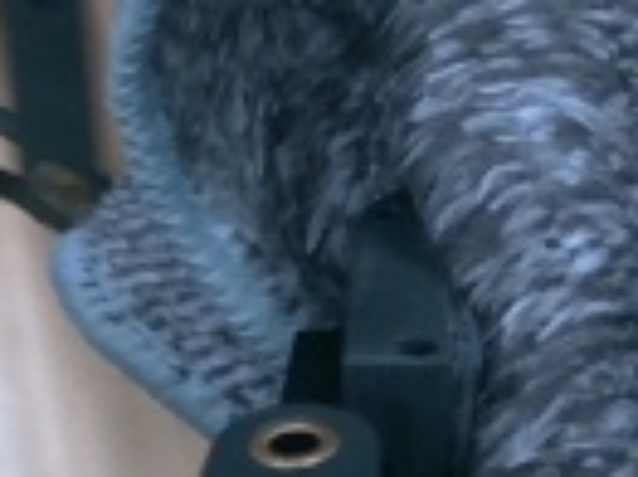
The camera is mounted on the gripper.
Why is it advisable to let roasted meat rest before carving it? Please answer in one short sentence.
Resting helps the meat retain its juices when it is carved.
Tell me: the surface at (17, 328) or the surface at (284, 46), which is nearer the camera?
The surface at (284, 46)
Judging from the image, how far is the surface at (17, 328) from the grey knitted cloth at (625, 51) (centimeters)? Round it.
14 centimeters
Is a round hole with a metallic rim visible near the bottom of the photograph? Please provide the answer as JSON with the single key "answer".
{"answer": "yes"}
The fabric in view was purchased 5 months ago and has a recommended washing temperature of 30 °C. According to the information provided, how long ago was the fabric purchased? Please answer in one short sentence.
The fabric was purchased 5 months ago.
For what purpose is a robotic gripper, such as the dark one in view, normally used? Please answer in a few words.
Grasping and holding objects
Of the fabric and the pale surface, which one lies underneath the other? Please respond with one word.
Surface
How far off is the grey knitted cloth at (625, 51) from whoever took this picture (centimeters)? Round it.
9 centimeters
